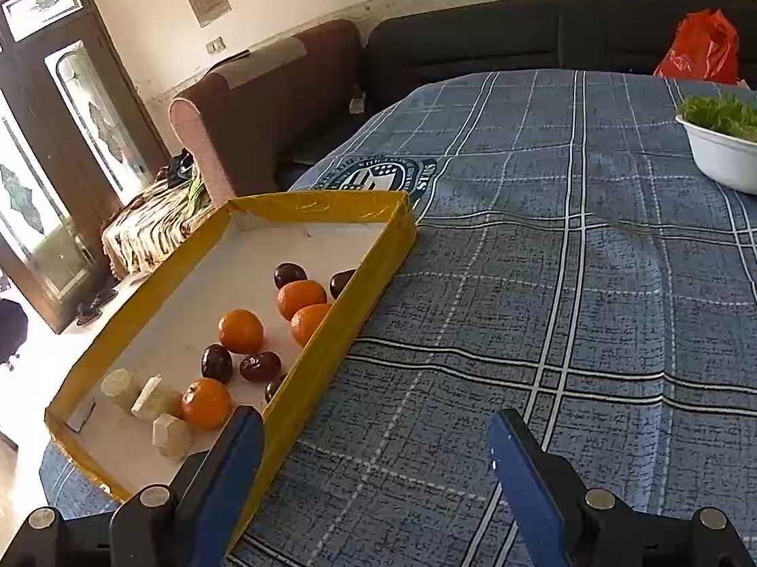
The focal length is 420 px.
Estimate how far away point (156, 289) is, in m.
0.38
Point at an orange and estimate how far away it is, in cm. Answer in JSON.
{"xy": [239, 330], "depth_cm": 29.8}
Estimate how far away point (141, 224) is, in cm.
196.7
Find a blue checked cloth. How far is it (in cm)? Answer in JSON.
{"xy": [704, 342], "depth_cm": 19.5}
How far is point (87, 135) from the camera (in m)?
2.38
